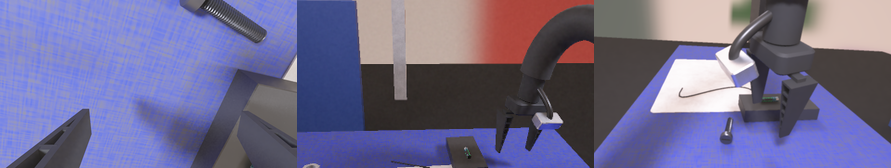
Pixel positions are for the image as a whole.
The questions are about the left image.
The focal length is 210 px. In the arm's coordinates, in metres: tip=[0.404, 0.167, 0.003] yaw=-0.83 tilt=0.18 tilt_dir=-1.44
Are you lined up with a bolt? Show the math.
Bolt: pixel (228, 17)
Where the gripper would land: (150, 80)
Offset right in the picture: about 0.051 m
Offset up in the picture: about 0.053 m
Picture right, in the arm's axes = (cos(yaw), sin(yaw)) = (cos(-0.83), sin(-0.83)) = (0.675, -0.738)
Picture up, in the arm's axes = (-sin(yaw), cos(yaw)) = (0.738, 0.675)
Move = offset right * picture right + offset up * picture up = 0.051 * (0.675, -0.738) + 0.053 * (0.738, 0.675) = (0.074, -0.002) m
Goal = tip + move = (0.404, 0.167) + (0.074, -0.002) = (0.478, 0.165) m
Length of the move = sqrt(0.074^2 + (-0.002)^2) = 0.074 m
Lined up (within 0.02 m)? 0.074 >= 0.02, so no
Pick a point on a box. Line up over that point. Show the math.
Box: pixel (256, 100)
Where the gripper would land: (150, 80)
Offset right in the picture: about 0.076 m
Offset up in the picture: about -0.006 m
Picture right, in the arm's axes = (cos(yaw), sin(yaw)) = (cos(-0.83), sin(-0.83)) = (0.675, -0.738)
Picture up, in the arm's axes = (-sin(yaw), cos(yaw)) = (0.738, 0.675)
Move = offset right * picture right + offset up * picture up = 0.076 * (0.675, -0.738) + (-0.006) * (0.738, 0.675) = (0.047, -0.060) m
Goal = tip + move = (0.404, 0.167) + (0.047, -0.060) = (0.451, 0.107) m
Length of the move = sqrt(0.047^2 + (-0.060)^2) = 0.076 m
Lined up before moving (within 0.02 m)? 0.076 >= 0.02, so no
